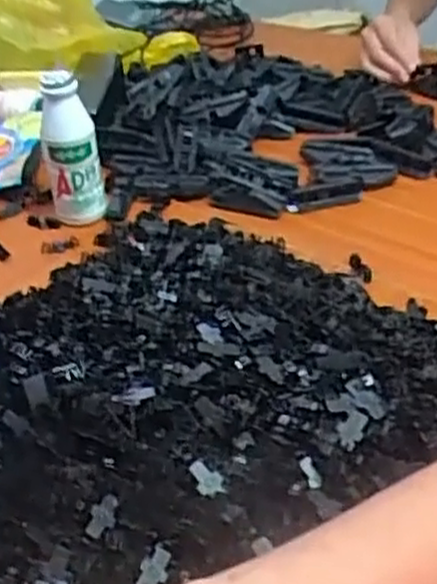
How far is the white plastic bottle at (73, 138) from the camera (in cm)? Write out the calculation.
Edges: (56, 70), (82, 225)
True span ≈ 14.7 cm
Span in the image = √((82 − 56)² + (225 − 70)²) = 157 px
Focal length ≈ 780 px
Depth = focal length × true span / span in the image = 780 × 14.7 / 157 = 73.0 cm
